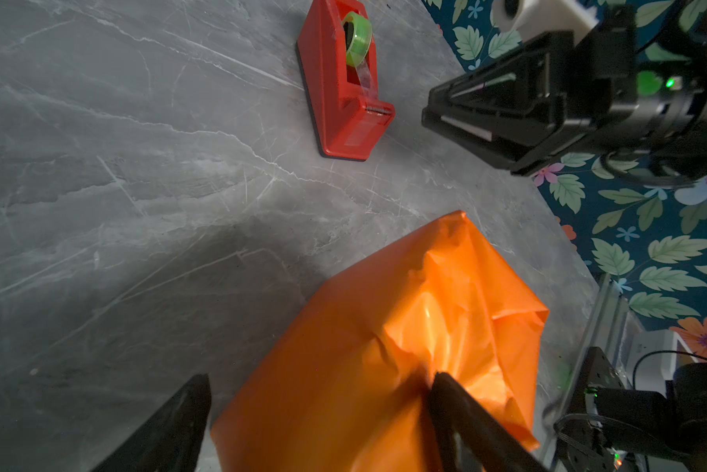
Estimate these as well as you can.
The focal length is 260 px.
Q: To center the gripper's aim on the red tape dispenser at (354, 117), which vertical direction in the camera picture?
(A) down
(B) up
A: B
Q: What distance separates the red tape dispenser at (354, 117) from the camera?
(A) 13.7 centimeters
(B) 43.0 centimeters
(C) 24.3 centimeters
A: C
Q: Before grasping the red tape dispenser at (354, 117), should you move the gripper right?
(A) No
(B) Yes
A: B
